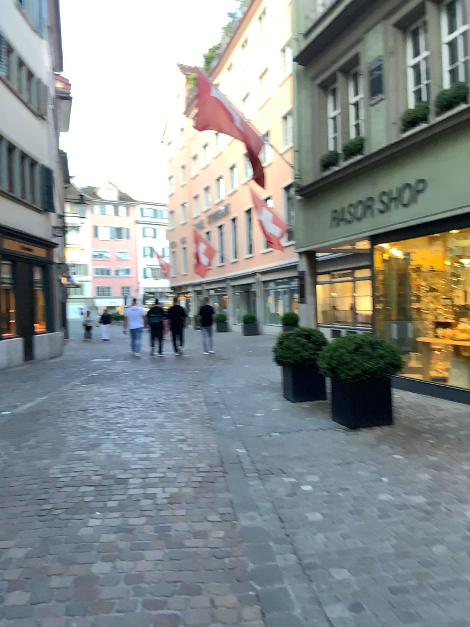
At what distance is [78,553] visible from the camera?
2754mm

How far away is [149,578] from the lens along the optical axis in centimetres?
253

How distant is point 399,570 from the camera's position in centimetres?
258

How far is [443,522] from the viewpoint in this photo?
3115 mm

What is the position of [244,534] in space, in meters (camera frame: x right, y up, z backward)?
(0.06, -1.32, -3.04)

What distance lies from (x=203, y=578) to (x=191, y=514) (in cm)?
77

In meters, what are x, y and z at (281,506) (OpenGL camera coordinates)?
(0.31, -1.32, -3.43)

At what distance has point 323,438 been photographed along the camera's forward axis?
493 centimetres

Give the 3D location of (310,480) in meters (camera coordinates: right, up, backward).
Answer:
(0.58, -1.30, -3.91)

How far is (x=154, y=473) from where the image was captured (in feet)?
13.3

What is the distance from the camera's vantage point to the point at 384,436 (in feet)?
16.4

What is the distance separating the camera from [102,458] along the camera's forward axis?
173 inches

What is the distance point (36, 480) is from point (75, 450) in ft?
2.28

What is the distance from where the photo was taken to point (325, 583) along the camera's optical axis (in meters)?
2.50
